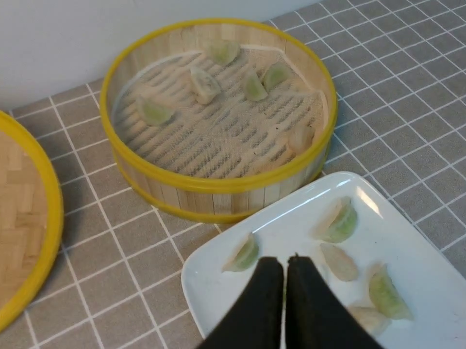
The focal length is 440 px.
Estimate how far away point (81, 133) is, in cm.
52.5
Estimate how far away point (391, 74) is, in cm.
64.3
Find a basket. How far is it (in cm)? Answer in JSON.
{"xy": [209, 190], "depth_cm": 41.6}
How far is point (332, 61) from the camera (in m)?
0.649
